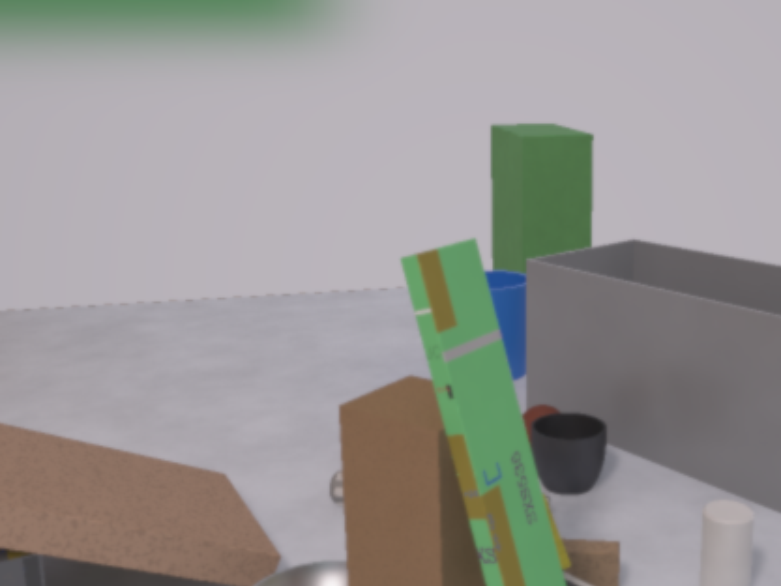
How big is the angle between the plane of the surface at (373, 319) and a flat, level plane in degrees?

~0 deg.

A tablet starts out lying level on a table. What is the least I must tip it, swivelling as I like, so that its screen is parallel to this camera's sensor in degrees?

~76 deg.

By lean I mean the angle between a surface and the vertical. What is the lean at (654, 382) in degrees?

~0 deg.

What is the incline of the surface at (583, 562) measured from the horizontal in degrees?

~88 deg.

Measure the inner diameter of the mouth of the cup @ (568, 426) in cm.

~5.0 cm.

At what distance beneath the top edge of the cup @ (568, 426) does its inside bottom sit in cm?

~4.1 cm.

